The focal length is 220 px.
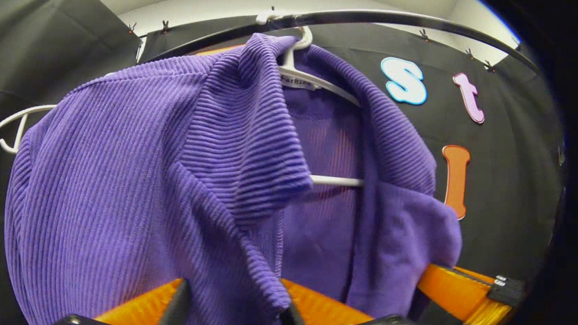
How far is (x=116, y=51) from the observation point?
603mm

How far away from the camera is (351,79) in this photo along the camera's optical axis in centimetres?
17.2

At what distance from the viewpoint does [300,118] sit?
190 millimetres

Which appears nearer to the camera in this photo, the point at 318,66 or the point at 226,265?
the point at 226,265

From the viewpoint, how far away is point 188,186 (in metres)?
0.112

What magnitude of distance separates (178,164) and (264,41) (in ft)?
0.391

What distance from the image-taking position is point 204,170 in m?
0.118

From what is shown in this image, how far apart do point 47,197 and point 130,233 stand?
0.059m

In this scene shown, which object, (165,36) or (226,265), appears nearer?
(226,265)

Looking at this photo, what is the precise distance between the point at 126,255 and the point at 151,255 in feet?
0.050

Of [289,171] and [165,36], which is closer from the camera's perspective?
[289,171]

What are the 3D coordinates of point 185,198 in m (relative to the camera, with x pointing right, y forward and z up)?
(-0.056, 0.110, -0.023)

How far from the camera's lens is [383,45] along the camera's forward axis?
0.764 metres

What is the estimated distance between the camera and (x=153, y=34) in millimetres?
808

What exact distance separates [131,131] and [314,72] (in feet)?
0.534

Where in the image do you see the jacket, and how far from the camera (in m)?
(152, 188), 0.099 m

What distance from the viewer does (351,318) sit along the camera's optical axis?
0.241 ft

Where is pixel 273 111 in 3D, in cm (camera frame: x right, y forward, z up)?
(-0.7, 11.0, 2.9)
